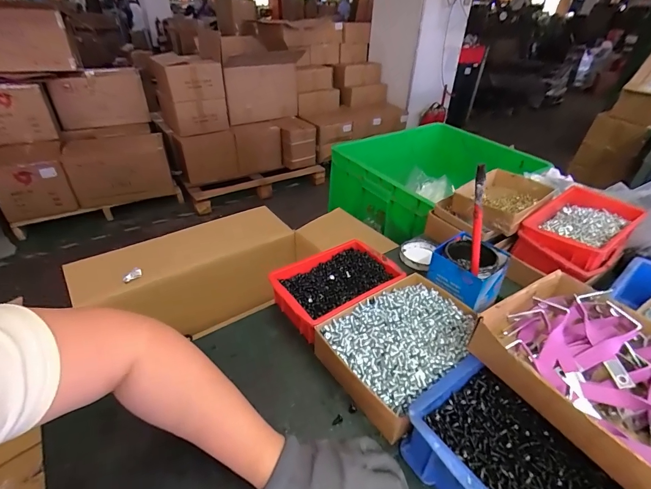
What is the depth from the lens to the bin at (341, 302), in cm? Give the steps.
Opposite edges: (295, 327), (389, 259)
Physical size across the line of sight ~ 19.5 cm
Apparent size = sqrt((389 - 295)**2 + (327 - 259)**2) = 116 px
Focal length ~ 340 px
Distance from the camera = focal length * physical size / apparent size = 340 * 19.5 / 116 = 57.2 cm
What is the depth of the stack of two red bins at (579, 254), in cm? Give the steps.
Opposite edges: (521, 222), (617, 258)
Physical size across the line of sight ~ 19.5 cm
Apparent size = sqrt((617 - 521)**2 + (258 - 222)**2) = 103 px
Distance from the camera = focal length * physical size / apparent size = 340 * 19.5 / 103 = 64.4 cm
